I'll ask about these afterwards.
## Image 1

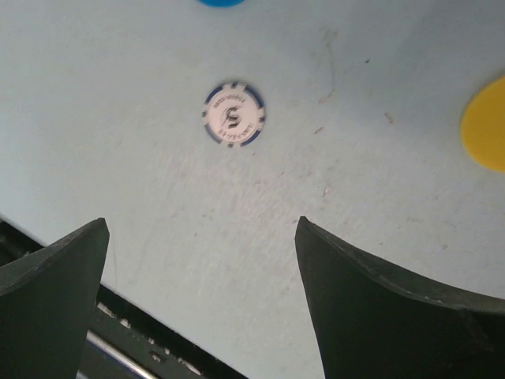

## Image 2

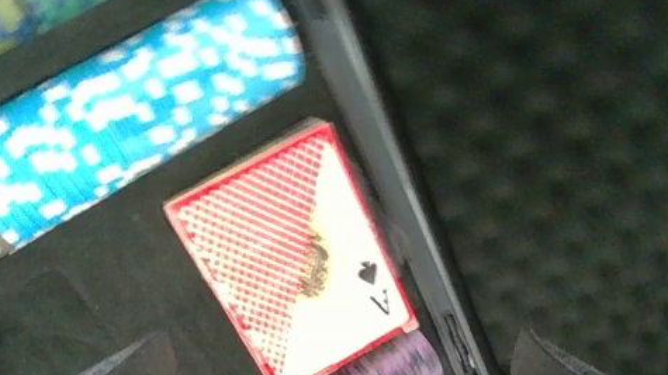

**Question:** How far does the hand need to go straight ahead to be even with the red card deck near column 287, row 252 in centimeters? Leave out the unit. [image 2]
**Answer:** 7.2

